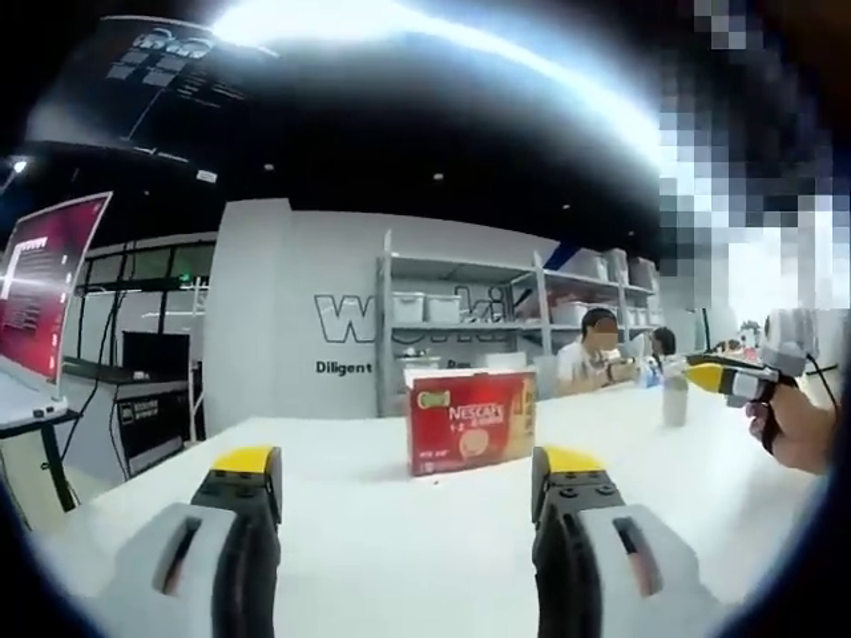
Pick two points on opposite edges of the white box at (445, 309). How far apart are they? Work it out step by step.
True size ≈ 29.1 cm
Opposite edges: (426, 309), (460, 309)
Apparent size = 460 - 426 = 34 px
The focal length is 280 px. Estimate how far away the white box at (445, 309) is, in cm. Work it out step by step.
Depth = focal length * true size / apparent size = 280 * 29.1 / 34 = 239.6 cm
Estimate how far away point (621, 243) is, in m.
3.39
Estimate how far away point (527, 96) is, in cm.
141.3
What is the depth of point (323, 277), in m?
2.59
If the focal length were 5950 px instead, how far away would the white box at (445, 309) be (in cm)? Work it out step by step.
Depth = focal length * true size / apparent size = 5950 * 29.1 / 34 = 5092.5 cm
